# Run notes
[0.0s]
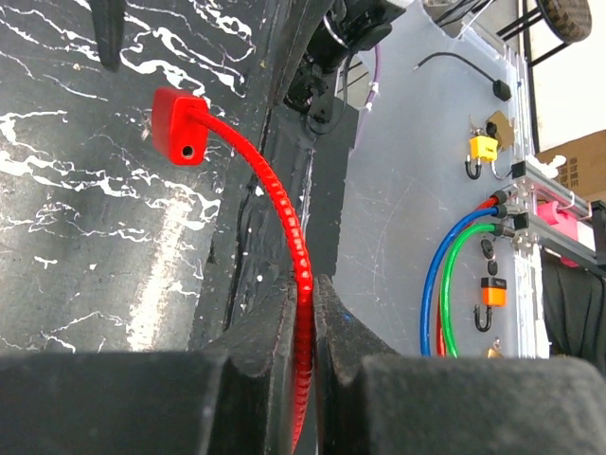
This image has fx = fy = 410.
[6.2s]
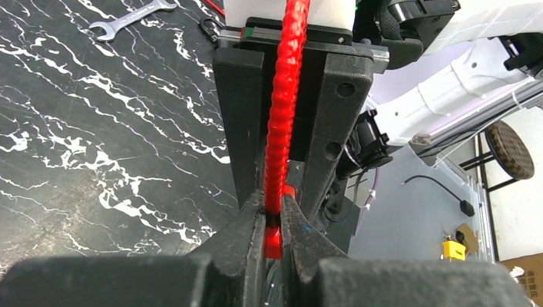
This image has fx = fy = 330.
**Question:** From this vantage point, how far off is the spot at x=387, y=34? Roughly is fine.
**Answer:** 229 mm

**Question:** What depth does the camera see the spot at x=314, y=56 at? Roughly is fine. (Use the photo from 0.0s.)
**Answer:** 525 mm

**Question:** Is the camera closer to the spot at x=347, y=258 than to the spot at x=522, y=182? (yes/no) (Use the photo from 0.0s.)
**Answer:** yes

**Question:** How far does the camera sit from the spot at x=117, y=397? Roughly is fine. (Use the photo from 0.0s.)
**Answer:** 32 mm

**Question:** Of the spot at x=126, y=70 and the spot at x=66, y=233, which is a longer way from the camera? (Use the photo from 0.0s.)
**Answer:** the spot at x=126, y=70

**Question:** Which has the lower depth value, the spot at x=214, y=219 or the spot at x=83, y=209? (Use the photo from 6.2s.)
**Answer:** the spot at x=83, y=209

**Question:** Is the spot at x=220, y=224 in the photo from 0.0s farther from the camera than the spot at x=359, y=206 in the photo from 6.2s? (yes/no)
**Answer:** no

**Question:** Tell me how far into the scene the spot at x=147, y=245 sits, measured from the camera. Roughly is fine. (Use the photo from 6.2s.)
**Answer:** 395 mm

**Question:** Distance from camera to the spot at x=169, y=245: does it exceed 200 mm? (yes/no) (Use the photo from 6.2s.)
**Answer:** yes

